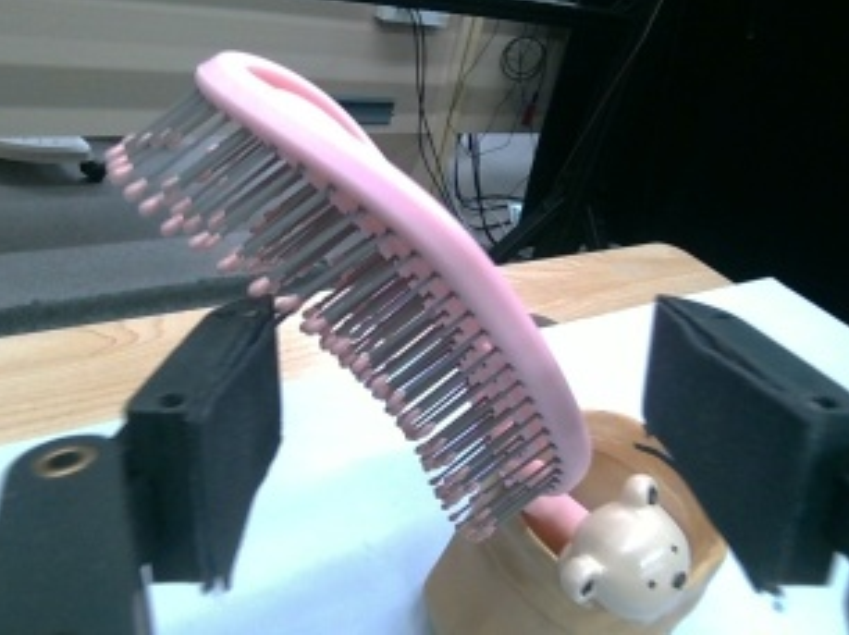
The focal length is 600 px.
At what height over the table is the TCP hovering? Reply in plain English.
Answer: The tips are 6 inches up.
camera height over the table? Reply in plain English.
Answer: The camera is at 8 inches.
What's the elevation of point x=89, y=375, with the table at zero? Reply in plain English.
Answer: Its height is 0 inches.
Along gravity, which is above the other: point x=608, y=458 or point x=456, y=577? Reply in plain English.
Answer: Point x=608, y=458 is higher.
